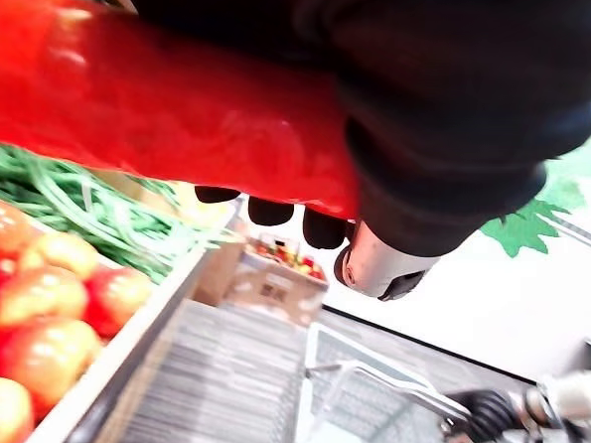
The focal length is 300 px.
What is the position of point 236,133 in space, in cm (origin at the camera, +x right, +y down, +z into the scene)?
(-1.6, -2.3, 8.1)

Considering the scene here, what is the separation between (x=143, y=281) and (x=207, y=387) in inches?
40.35

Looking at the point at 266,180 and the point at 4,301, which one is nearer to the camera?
the point at 266,180

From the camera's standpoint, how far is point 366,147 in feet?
0.237

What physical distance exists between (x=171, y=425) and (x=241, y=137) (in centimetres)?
120.5

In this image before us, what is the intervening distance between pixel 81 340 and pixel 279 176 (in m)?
0.231

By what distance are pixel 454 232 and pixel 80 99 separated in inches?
3.98

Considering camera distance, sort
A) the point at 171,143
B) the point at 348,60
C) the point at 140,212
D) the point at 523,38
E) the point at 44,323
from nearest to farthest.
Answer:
the point at 523,38 < the point at 348,60 < the point at 171,143 < the point at 44,323 < the point at 140,212

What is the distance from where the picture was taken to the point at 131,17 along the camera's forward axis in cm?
7.9

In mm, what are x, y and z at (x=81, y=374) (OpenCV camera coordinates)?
(-156, 113, 223)

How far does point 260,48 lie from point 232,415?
1.281 meters

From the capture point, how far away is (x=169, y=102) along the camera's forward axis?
78 mm

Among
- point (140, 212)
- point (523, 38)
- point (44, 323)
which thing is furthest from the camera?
point (140, 212)

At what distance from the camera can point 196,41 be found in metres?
0.080

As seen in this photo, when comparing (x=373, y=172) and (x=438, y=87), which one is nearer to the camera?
(x=438, y=87)

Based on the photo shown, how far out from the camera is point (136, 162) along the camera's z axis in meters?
0.088

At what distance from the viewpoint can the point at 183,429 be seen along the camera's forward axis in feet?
3.229

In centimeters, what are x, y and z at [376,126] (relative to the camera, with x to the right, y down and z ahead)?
(1.7, -2.0, 6.3)

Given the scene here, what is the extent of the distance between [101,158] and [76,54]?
0.027 m

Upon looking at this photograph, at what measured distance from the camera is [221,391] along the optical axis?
116.2cm

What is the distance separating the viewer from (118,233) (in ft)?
1.306

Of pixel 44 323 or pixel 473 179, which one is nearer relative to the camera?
pixel 473 179

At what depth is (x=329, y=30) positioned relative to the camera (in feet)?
0.196
